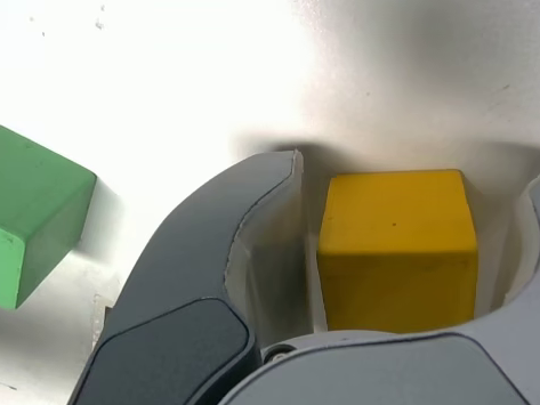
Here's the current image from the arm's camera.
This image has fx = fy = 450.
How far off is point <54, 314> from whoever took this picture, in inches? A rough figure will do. 9
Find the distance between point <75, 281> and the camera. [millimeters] 208
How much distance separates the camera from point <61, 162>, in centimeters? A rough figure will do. 17
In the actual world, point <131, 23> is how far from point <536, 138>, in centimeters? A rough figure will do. 12
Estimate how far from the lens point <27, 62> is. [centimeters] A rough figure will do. 15
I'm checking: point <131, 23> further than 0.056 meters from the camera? Yep
